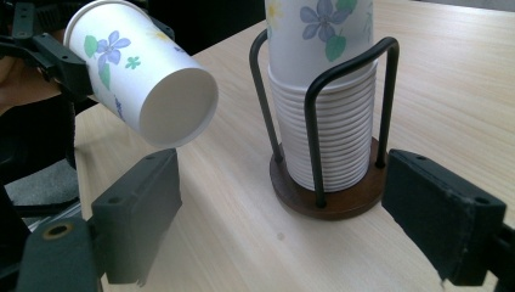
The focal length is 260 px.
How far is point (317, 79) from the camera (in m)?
0.136
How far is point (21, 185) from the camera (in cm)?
131.4
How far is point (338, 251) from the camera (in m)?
0.197
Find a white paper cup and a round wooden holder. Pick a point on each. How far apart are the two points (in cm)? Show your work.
White paper cup: pixel (152, 84), depth ≈ 13.3 cm
Round wooden holder: pixel (351, 201), depth ≈ 20.9 cm
Difference across the image ≈ 14.8 cm
Depth difference = 20.9 − 13.3 = 7.6 cm
Total distance = √(difference across the image² + depth difference²) = √(14.8² + 7.6²) = 16.6 cm
